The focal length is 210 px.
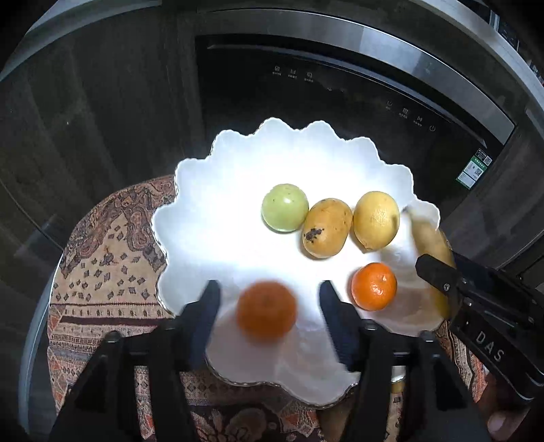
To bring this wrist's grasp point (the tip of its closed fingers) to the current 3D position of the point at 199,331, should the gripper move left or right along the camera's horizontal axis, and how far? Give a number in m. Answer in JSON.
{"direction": "left", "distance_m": 0.026}

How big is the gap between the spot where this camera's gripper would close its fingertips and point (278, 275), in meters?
0.072

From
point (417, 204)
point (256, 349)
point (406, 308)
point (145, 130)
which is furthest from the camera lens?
point (145, 130)

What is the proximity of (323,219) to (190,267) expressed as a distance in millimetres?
123

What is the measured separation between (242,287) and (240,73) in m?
0.356

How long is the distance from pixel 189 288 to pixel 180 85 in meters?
0.423

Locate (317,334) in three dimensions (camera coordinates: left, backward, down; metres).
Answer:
(-0.043, -0.166, 0.091)

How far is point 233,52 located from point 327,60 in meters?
0.165

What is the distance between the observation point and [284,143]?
0.784 feet

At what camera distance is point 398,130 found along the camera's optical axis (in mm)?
269

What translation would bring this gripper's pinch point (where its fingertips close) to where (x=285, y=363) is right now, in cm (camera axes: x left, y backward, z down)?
(-1.2, -0.1, 6.2)

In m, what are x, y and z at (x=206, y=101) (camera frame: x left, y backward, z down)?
(0.135, -0.372, -0.279)

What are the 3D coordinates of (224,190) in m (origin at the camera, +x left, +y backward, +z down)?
(0.047, -0.214, -0.042)

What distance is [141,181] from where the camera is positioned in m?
0.380

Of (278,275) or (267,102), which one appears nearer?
(278,275)

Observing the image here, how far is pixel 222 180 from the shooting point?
214mm

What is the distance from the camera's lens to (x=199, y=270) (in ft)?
0.550

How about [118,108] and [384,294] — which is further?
[118,108]

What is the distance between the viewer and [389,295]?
0.163 m

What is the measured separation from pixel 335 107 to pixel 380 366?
35.7 centimetres

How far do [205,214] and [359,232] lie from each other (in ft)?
0.512

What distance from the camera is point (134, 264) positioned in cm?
19.8

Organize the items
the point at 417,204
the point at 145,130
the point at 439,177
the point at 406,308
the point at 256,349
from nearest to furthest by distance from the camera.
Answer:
the point at 256,349, the point at 406,308, the point at 417,204, the point at 439,177, the point at 145,130

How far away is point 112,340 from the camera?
52 millimetres

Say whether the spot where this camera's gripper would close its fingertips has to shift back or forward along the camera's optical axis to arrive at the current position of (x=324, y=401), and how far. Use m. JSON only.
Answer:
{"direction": "back", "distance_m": 0.037}

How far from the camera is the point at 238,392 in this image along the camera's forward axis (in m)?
0.144

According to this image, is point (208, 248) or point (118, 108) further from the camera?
point (118, 108)
